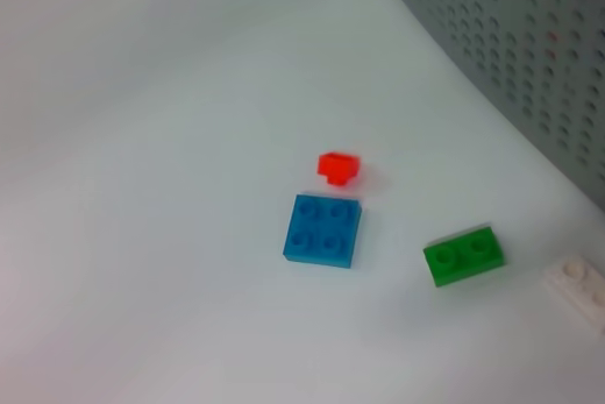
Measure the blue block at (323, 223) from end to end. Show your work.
Physical size ~ 3.1 cm
Edges: (316, 264), (328, 199)
Apparent size = sqrt((328 - 316)**2 + (264 - 199)**2) = 66 px
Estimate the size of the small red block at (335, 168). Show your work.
Physical size ~ 1.9 cm
Edges: (318, 166), (357, 172)
Apparent size = sqrt((357 - 318)**2 + (172 - 166)**2) = 39 px
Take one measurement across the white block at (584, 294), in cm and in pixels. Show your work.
Physical size ~ 1.6 cm
Edges: (574, 306), (602, 277)
Apparent size = sqrt((602 - 574)**2 + (306 - 277)**2) = 40 px
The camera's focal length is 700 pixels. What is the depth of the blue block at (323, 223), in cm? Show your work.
Depth = focal length * physical size / apparent size = 700 * 3.1 / 66 = 32.9 cm
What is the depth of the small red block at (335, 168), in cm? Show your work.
Depth = focal length * physical size / apparent size = 700 * 1.9 / 39 = 34.1 cm
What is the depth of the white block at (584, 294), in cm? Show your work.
Depth = focal length * physical size / apparent size = 700 * 1.6 / 40 = 28.0 cm
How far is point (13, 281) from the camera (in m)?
0.371
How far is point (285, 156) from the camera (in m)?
0.362
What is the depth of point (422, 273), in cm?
31.3
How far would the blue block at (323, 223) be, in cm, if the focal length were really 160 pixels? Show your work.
Depth = focal length * physical size / apparent size = 160 * 3.1 / 66 = 7.5 cm
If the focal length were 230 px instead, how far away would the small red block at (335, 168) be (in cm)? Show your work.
Depth = focal length * physical size / apparent size = 230 * 1.9 / 39 = 11.2 cm
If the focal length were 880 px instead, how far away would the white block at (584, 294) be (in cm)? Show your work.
Depth = focal length * physical size / apparent size = 880 * 1.6 / 40 = 35.2 cm
